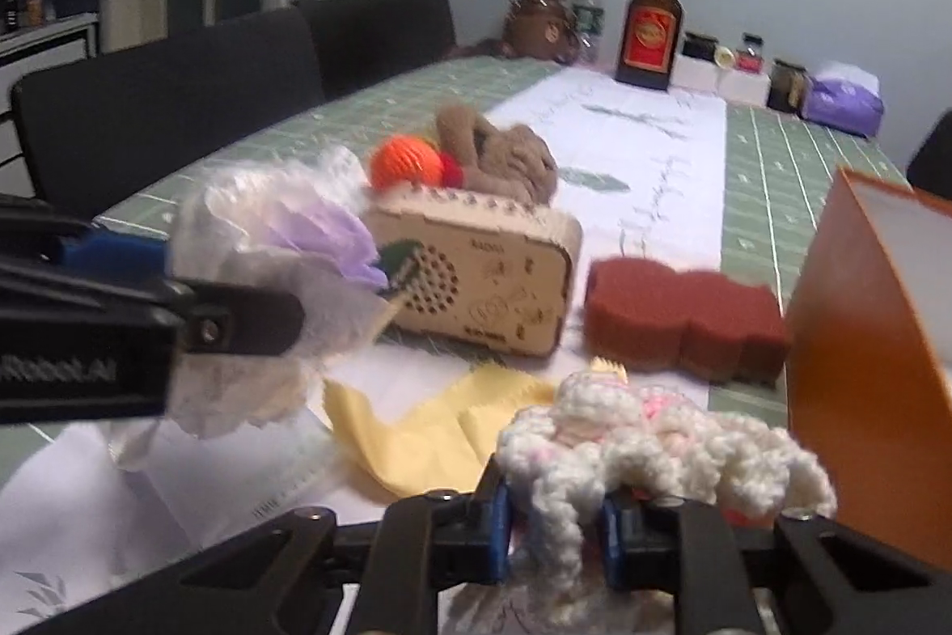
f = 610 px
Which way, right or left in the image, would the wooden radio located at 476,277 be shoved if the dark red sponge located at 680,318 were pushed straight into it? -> Left.
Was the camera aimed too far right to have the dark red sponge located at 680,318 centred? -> No.
